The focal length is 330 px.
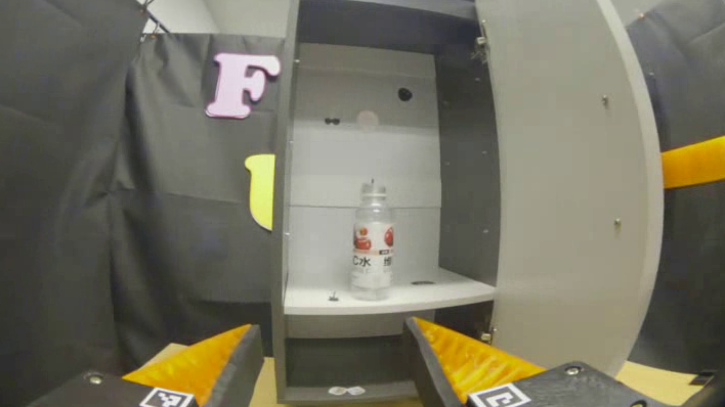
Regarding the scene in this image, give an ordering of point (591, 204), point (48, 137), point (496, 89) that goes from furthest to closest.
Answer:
point (48, 137)
point (496, 89)
point (591, 204)

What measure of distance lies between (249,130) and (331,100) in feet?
1.766

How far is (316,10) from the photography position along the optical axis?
1.645 feet

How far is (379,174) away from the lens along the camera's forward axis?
73.4 cm

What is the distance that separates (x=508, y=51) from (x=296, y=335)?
0.758m

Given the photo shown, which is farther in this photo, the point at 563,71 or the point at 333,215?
the point at 333,215

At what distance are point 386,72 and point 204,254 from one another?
81.7 centimetres

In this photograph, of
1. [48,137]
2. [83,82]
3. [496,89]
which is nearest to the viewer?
[496,89]

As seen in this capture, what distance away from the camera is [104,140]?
84.9cm

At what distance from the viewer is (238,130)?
1.113 meters

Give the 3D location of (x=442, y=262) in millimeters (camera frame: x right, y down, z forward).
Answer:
(185, 157, 731)

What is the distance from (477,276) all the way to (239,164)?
861mm

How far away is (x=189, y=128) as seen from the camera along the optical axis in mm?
1036

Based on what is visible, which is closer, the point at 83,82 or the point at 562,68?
the point at 562,68

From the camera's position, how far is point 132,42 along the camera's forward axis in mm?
940

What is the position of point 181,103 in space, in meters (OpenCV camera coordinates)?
(-0.692, -0.417, 1.057)

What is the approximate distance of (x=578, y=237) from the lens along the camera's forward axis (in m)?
0.337

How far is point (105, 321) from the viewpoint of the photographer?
29.42 inches

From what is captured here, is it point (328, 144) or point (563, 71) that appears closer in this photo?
point (563, 71)

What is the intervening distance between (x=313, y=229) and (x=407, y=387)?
420 millimetres

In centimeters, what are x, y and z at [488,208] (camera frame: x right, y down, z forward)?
(22.3, 1.5, 54.9)

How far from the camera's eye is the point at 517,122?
17.74 inches

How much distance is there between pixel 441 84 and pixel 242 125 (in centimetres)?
76.3
